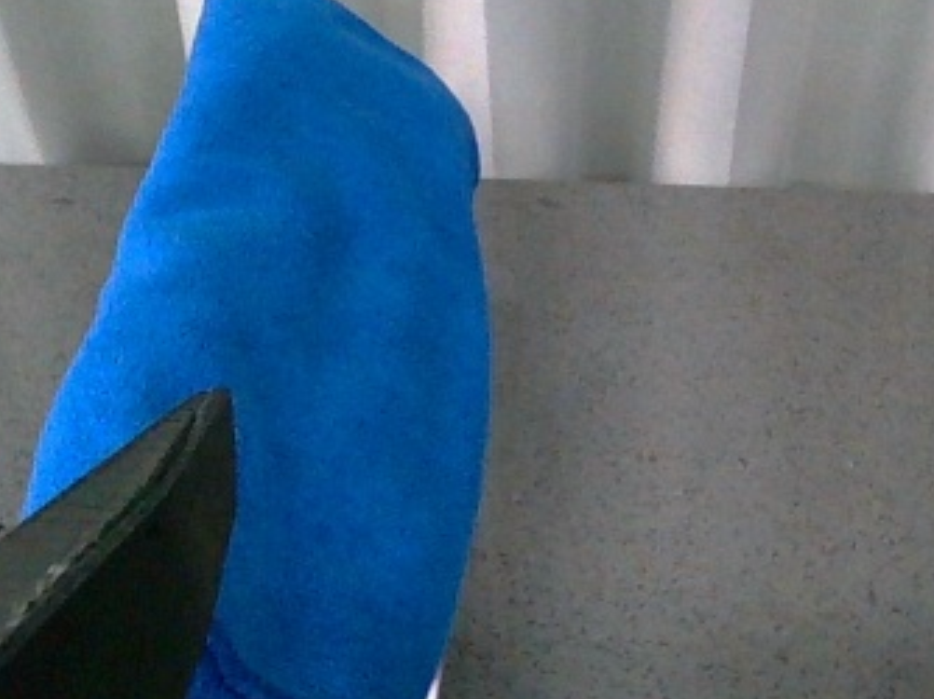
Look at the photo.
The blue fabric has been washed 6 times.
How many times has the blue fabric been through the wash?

6 times

How far should the end effector advance along its axis to be level with the towel at x=289, y=359?

Something like 0.172 metres.

Is the towel at x=289, y=359 located at the right of the gripper, in this picture?

No

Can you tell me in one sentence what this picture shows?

A piece of soft blue fabric is seen close up above a speckled grey surface, with a dark gripper finger in front of it and a pale, vertically striped backdrop behind.

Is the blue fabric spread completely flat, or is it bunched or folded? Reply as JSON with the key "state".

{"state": "bunched or folded"}

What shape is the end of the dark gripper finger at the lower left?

It tapers to a narrow, pointed tip.

